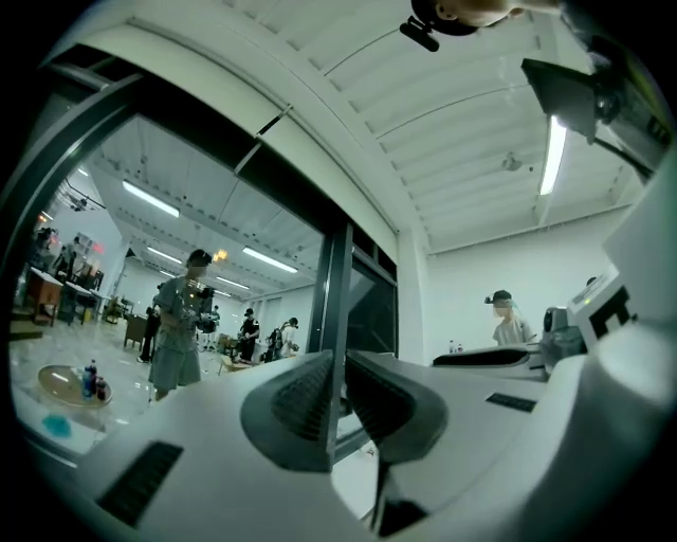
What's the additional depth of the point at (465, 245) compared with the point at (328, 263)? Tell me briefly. by 3.1 ft
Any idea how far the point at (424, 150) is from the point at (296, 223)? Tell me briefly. I'd say 6.6 ft.
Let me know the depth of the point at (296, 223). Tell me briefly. Approximately 8.1 ft.
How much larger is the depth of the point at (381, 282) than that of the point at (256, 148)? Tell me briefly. About 2.0 ft.
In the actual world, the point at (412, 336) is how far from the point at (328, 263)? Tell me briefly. Just about 3.5 ft.
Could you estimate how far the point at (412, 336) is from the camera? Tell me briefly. The depth is 4.6 ft.
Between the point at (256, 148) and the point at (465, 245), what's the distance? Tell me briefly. The distance is about 9.4 ft.
